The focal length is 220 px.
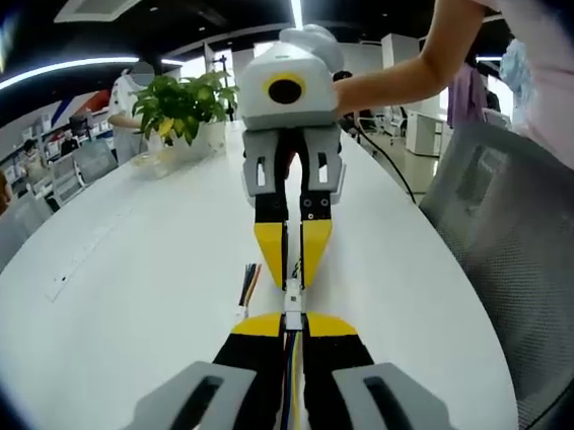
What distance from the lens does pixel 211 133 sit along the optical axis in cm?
63.2

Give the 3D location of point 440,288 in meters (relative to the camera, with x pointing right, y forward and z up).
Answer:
(0.159, 0.172, -0.077)

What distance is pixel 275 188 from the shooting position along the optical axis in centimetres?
16.3

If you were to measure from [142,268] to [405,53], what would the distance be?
19.728ft

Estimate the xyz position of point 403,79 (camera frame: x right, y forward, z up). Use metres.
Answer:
(0.172, 0.239, 0.204)

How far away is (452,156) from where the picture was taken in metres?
0.244

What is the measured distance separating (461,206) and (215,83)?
2.298ft

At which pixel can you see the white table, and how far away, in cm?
[126,285], 20.9 cm

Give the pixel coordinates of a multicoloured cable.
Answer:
[291, 388]

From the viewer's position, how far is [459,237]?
22.6cm

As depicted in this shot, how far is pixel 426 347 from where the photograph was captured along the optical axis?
12.4 centimetres

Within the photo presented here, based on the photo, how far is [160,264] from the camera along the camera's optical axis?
245mm

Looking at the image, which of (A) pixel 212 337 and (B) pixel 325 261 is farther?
(B) pixel 325 261

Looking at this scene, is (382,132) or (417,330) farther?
(382,132)

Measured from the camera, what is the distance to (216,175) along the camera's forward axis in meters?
0.506

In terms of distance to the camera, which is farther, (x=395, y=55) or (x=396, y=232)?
(x=395, y=55)

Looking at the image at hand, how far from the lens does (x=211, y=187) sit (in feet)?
1.479

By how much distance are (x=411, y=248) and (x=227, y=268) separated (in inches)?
8.73
